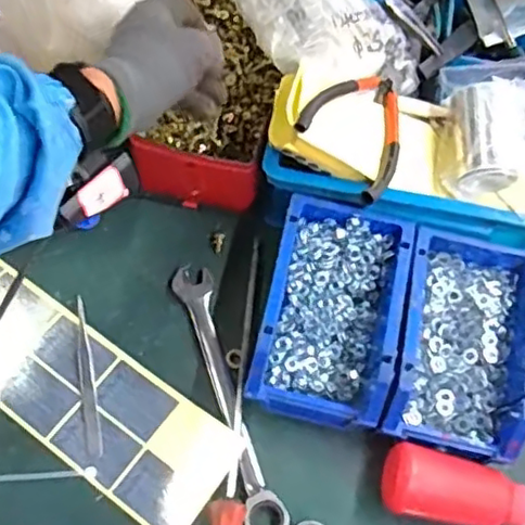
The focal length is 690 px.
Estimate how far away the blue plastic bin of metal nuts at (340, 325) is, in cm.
54.2
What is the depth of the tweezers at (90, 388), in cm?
54.1
